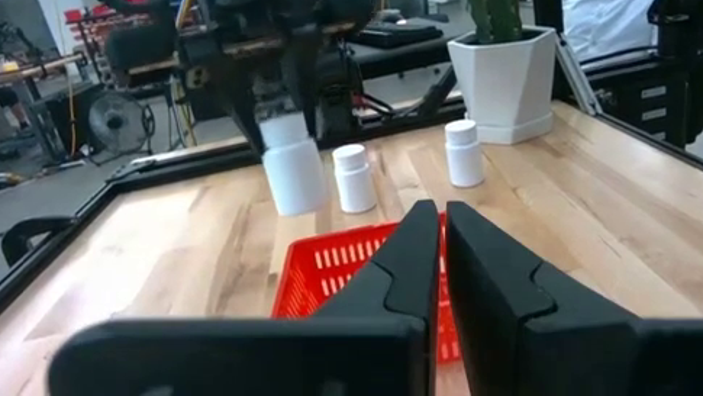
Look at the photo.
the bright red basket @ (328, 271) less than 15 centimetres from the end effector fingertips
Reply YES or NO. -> NO
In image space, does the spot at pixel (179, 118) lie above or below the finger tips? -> above
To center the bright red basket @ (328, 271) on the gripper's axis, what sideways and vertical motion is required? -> left by 5.9 centimetres, down by 14.2 centimetres
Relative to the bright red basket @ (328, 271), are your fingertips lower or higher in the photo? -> higher
